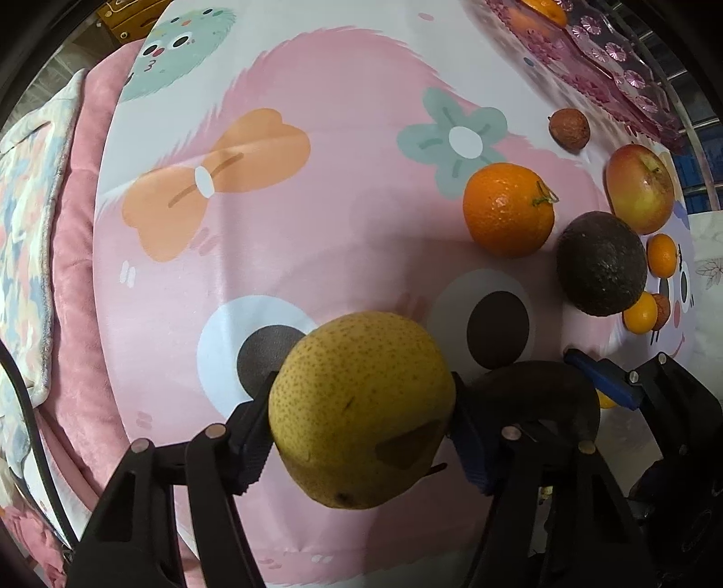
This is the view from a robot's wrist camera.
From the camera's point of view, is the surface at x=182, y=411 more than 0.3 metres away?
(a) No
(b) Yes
a
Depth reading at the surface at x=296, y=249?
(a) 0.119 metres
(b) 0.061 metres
a
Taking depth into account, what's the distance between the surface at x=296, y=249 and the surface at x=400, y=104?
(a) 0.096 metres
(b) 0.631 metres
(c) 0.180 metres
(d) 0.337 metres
a
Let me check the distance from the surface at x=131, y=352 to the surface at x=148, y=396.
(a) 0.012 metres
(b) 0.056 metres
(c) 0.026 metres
c
